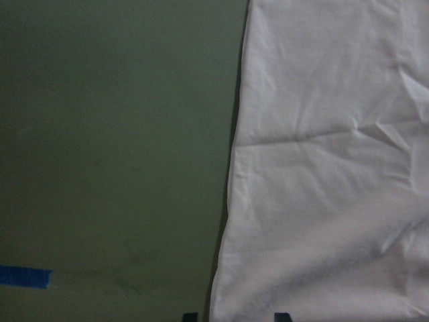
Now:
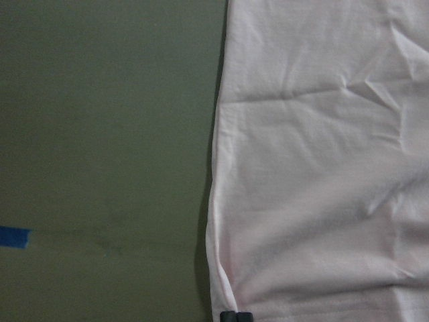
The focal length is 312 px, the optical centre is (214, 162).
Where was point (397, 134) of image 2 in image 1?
[408, 174]
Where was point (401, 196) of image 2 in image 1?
[412, 234]
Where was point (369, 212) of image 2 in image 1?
[382, 250]
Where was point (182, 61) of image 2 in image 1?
[199, 106]
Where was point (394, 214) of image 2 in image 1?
[406, 252]
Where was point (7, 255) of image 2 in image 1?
[28, 296]
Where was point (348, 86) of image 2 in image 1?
[359, 128]
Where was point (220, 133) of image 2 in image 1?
[235, 175]
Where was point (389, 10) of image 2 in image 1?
[398, 55]
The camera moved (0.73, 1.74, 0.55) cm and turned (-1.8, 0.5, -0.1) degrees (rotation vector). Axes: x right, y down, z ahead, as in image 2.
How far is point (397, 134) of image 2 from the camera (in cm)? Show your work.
Match in image 1: (408, 174)
Lens distortion: small
Without the rotation = (408, 174) rotated by (1.8, -0.5, 0.1) degrees = (404, 164)
Parallax in y = 164 - 134 = 30 px
Pixels from centre = 164 - 162 = 2 px
Depth = (focal length * move down - pixels from centre * move ahead) / parallax = (312 * 1.74 - 2 * 0.55) / 30 = (542.88 - 1.1) / 30 = 541.78 / 30 = 18.1 cm
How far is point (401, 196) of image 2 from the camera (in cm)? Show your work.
Match in image 1: (412, 234)
Lens distortion: small
Without the rotation = (412, 234) rotated by (1.8, -0.5, 0.1) degrees = (407, 224)
Parallax in y = 224 - 196 = 28 px
Pixels from centre = 224 - 162 = 62 px
Depth = (focal length * move down - pixels from centre * move ahead) / parallax = (312 * 1.74 - 62 * 0.55) / 28 = (542.88 - 34.1) / 28 = 508.78 / 28 = 18.2 cm
